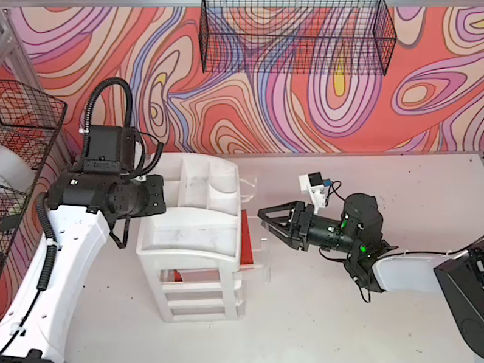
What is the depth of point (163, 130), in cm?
119.9
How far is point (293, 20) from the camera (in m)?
0.98
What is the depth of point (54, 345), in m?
0.44
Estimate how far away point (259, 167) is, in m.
1.25
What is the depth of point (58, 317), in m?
0.45
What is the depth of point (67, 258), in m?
0.48
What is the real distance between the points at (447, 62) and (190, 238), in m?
0.74
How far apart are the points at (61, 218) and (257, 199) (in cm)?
49.0
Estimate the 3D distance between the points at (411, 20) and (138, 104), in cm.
68.4
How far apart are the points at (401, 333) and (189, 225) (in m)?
0.48
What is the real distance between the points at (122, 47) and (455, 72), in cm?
79.1
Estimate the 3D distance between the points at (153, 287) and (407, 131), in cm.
79.7
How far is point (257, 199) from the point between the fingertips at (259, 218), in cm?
9.2
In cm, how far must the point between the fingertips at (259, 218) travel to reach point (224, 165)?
12.9
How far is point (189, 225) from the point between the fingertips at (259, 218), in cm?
13.5
